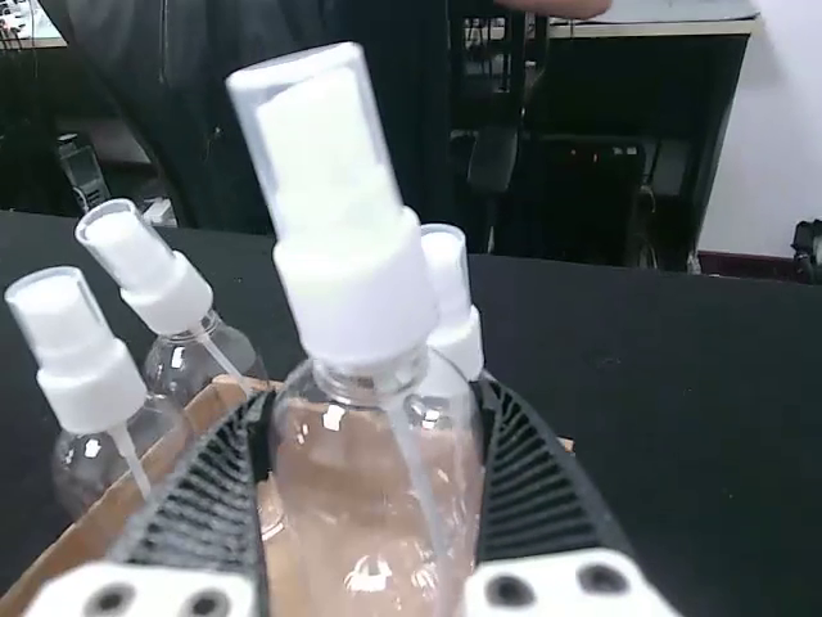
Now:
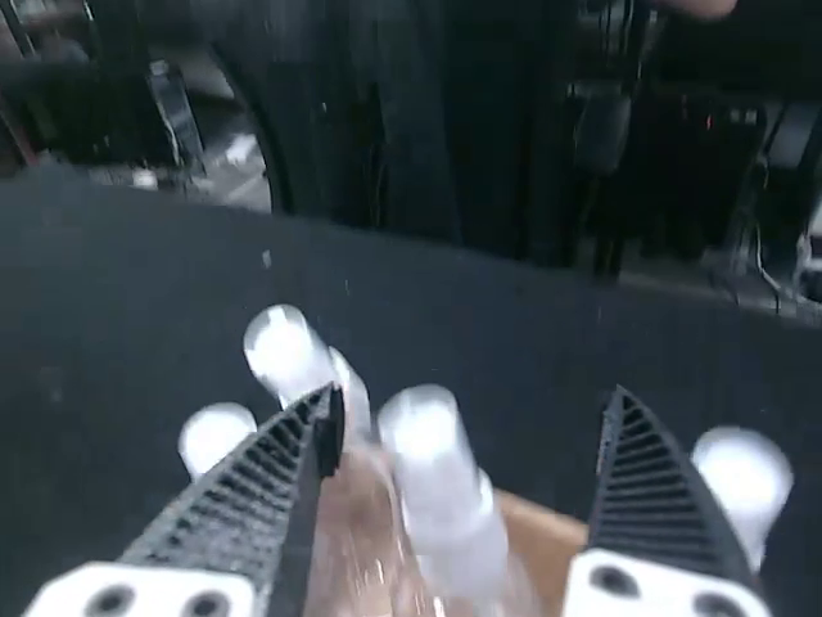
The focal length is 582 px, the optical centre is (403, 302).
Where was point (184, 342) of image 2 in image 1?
hidden
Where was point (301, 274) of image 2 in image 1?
hidden
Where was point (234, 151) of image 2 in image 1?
[149, 213]
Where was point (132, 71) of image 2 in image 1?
[39, 142]
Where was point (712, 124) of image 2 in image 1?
[598, 157]
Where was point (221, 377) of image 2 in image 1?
hidden
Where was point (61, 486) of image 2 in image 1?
out of view
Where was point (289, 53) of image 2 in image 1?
[180, 83]
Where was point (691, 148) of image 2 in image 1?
[583, 184]
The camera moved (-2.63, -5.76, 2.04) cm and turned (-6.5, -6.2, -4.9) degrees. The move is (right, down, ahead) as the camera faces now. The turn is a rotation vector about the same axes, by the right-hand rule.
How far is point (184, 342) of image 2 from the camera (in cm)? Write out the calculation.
Same point in image 1: hidden, so can't triangulate
Depth by eye ≈ 35.6 cm
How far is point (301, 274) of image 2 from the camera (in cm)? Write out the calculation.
Same point in image 1: hidden, so can't triangulate
Depth by eye ≈ 39.4 cm
